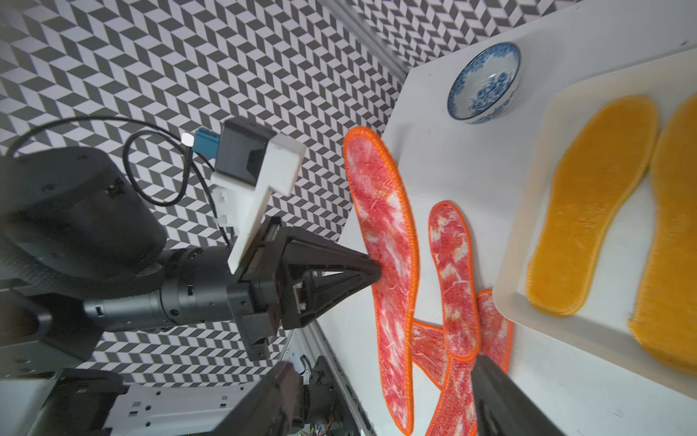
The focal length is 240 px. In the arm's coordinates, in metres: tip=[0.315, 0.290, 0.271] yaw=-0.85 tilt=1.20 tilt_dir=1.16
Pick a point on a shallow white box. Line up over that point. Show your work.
Shallow white box: at (596, 330)
Spot straight below the gripper: (558, 378)
Offset right in the image ≈ 0.046 m
Offset up in the image ≈ 0.037 m
Image right, in the arm's axes = (cos(yaw), sin(yaw)) = (cos(-0.85), sin(-0.85)) = (0.660, -0.751)
Image up, in the arm's axes = (-sin(yaw), cos(yaw)) = (0.751, 0.660)
Move = offset right × image right + offset up × image up = 0.046 × (0.660, -0.751) + 0.037 × (0.751, 0.660) = (0.058, -0.010) m
New position = tip + move = (0.315, 0.290) + (0.058, -0.010) = (0.373, 0.280) m
Length of the move = √(0.058² + (-0.010)²) = 0.059 m
Lined up before the move (within 0.02 m)? 0.059 ≥ 0.02, so no
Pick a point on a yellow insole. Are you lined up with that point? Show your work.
Yellow insole: at (601, 167)
Spot straight below the gripper: (558, 378)
Offset right in the image ≈ 0.107 m
Offset up in the image ≈ 0.184 m
Image right, in the arm's axes = (cos(yaw), sin(yaw)) = (cos(-0.85), sin(-0.85)) = (0.660, -0.751)
Image up, in the arm's axes = (-sin(yaw), cos(yaw)) = (0.751, 0.660)
Move = offset right × image right + offset up × image up = 0.107 × (0.660, -0.751) + 0.184 × (0.751, 0.660) = (0.209, 0.041) m
New position = tip + move = (0.315, 0.290) + (0.209, 0.041) = (0.524, 0.331) m
Length of the move = √(0.209² + 0.041²) = 0.213 m
Lined up (within 0.02 m)? 0.213 ≥ 0.02, so no
